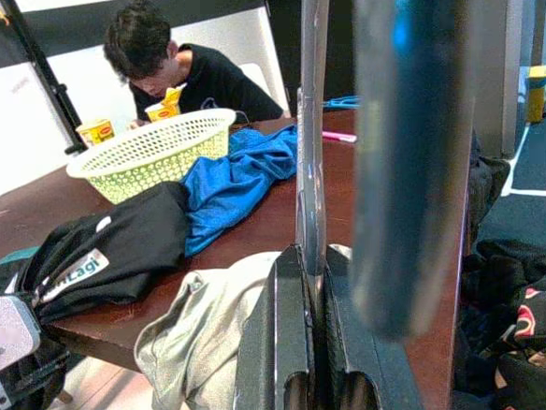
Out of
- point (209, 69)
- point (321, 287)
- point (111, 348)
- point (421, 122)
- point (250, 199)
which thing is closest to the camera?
point (421, 122)

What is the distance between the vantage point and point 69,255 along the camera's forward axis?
0.438 m

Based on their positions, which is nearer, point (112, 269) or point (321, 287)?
point (321, 287)

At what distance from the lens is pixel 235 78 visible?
45.74 inches

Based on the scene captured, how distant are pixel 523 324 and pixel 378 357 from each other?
1.419 feet

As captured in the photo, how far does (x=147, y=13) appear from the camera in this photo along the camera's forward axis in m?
0.962

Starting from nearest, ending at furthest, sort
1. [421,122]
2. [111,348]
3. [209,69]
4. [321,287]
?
1. [421,122]
2. [321,287]
3. [111,348]
4. [209,69]

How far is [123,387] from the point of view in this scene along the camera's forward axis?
1157mm

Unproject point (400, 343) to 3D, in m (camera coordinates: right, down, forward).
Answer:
(0.024, 0.026, 0.072)

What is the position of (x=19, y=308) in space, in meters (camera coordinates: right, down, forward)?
(-0.214, 0.087, 0.321)

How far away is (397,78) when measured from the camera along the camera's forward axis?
0.201 feet

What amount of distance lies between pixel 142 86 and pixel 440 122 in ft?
3.663

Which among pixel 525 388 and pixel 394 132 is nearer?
pixel 394 132

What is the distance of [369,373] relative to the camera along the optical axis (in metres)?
0.064

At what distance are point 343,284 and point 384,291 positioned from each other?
0.036 ft

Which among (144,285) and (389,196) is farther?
(144,285)

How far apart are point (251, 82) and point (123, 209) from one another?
2.657ft

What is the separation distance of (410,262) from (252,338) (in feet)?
0.112

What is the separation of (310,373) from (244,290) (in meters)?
0.216

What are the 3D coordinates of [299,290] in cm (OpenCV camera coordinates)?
(0.6, 1.8, 8.2)

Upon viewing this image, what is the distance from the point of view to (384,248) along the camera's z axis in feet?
0.231

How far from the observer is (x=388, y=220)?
0.069 metres

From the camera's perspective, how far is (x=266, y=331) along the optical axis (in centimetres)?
7.4
